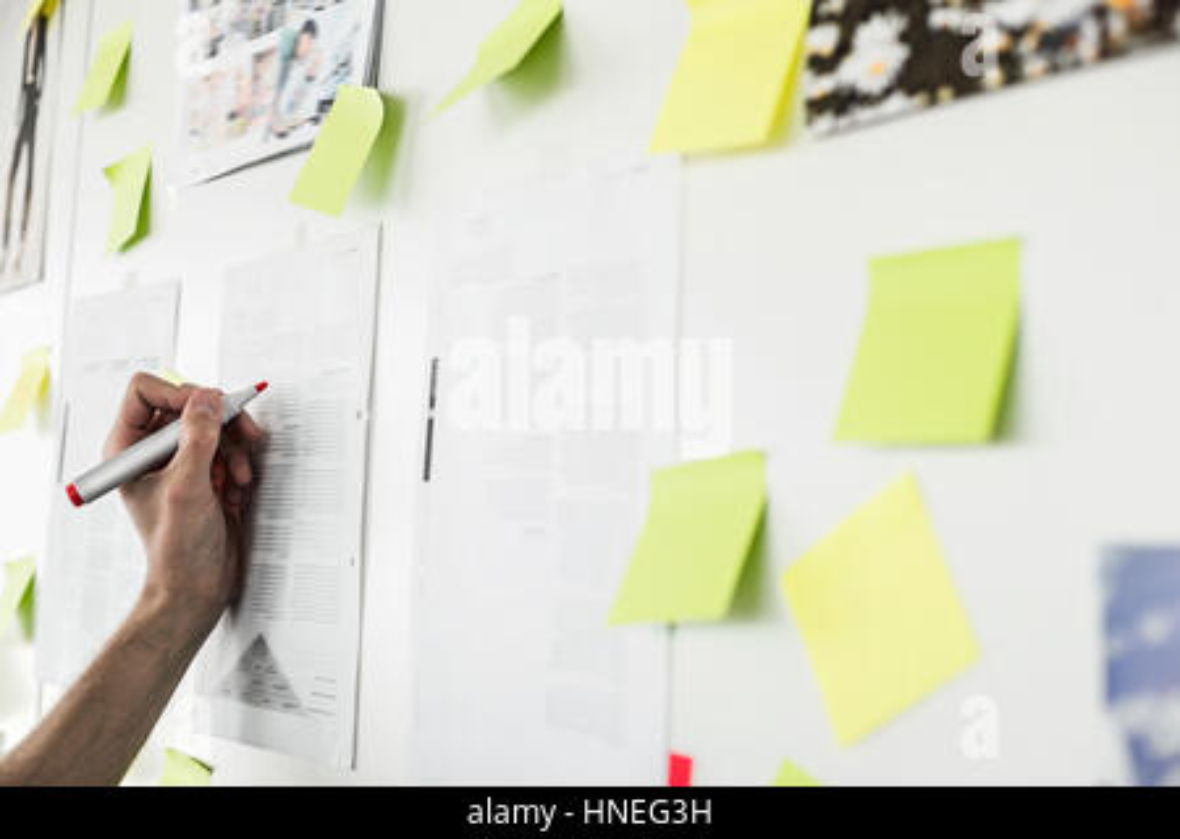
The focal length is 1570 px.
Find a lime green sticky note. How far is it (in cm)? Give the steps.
Location: (879, 612)
Endpoints: (869, 732), (892, 483)
Apparent span = sqrt((892 - 869)**2 + (732 - 483)**2) = 250 px
True span ~ 10.0 cm
Depth = focal length * true span / apparent span = 1570 * 10.0 / 250 = 62.8 cm
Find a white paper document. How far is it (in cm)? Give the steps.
Location: (541, 488)
Endpoints: (520, 782), (567, 179)
Apparent span = sqrt((567 - 520)**2 + (782 - 179)**2) = 605 px
True span ~ 28.1 cm
Depth = focal length * true span / apparent span = 1570 * 28.1 / 605 = 72.9 cm
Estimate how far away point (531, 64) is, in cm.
75.8
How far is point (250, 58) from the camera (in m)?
0.910
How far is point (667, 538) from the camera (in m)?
0.677
